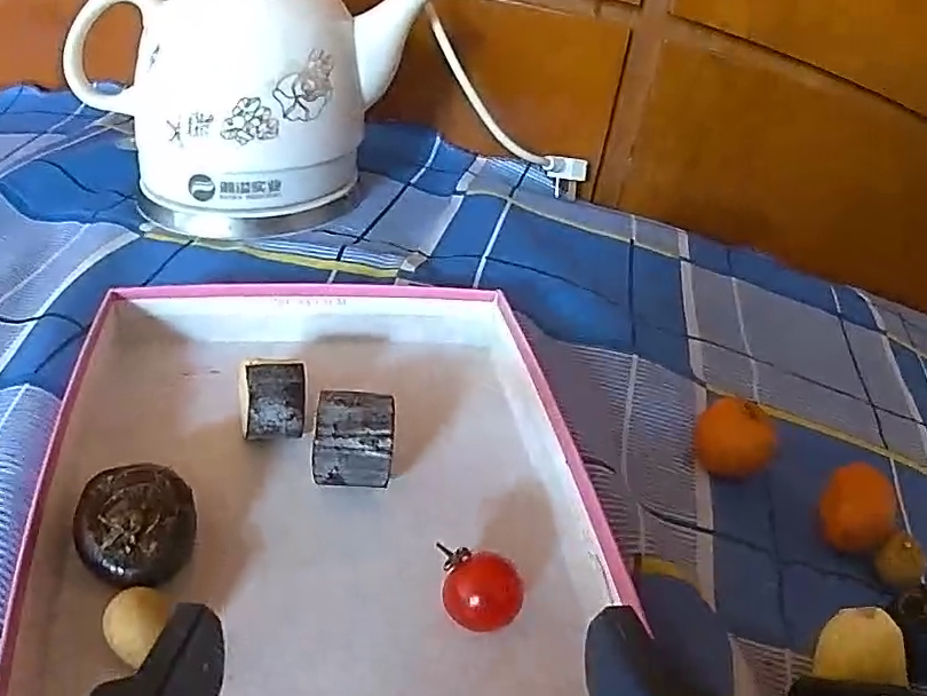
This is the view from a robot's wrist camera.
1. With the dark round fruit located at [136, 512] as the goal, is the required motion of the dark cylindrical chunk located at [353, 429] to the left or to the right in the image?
left
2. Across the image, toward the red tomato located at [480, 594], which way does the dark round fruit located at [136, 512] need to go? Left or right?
right
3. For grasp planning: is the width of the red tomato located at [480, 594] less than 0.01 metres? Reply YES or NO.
NO
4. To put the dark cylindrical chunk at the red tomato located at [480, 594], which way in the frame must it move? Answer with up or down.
down
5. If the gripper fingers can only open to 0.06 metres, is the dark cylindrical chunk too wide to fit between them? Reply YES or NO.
NO
